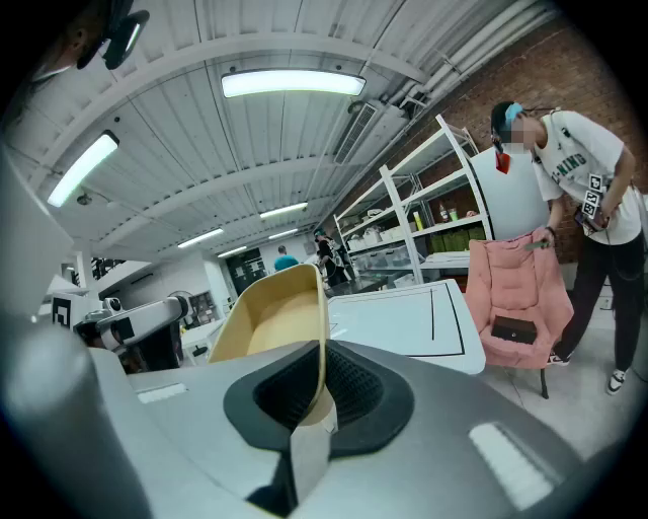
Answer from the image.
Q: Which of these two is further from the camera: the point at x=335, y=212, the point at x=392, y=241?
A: point at x=335, y=212
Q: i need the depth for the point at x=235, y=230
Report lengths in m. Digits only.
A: 4.62
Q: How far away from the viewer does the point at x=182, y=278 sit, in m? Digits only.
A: 4.27
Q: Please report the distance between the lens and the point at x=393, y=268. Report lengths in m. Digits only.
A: 2.26
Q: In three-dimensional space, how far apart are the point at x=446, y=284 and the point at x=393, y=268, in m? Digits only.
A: 1.68
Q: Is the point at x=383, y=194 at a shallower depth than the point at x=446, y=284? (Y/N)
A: N
